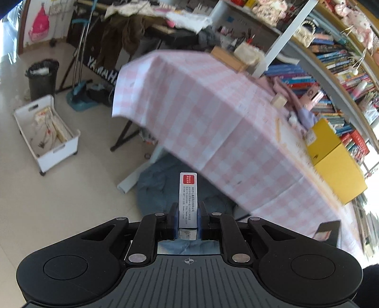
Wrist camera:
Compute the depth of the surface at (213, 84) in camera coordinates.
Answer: Depth: 39.4 cm.
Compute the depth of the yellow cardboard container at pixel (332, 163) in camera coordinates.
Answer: Depth: 40.3 cm.
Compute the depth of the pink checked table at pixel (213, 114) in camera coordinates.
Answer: Depth: 38.6 cm.
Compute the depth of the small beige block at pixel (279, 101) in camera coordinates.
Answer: Depth: 57.5 cm.
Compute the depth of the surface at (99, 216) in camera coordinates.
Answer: Depth: 75.8 cm.
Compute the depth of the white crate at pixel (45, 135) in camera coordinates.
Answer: Depth: 75.8 cm.
